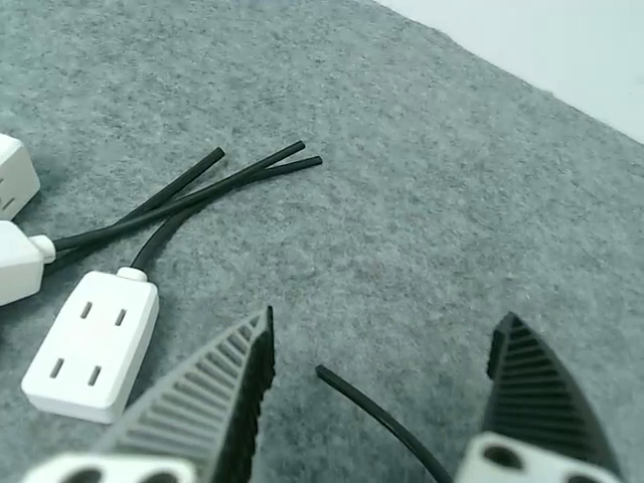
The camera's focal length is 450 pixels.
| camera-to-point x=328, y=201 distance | 24cm |
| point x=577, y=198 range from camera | 29cm |
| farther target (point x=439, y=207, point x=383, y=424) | point x=439, y=207 |
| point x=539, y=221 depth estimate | 27cm |
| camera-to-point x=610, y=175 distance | 32cm |
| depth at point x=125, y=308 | 16cm |
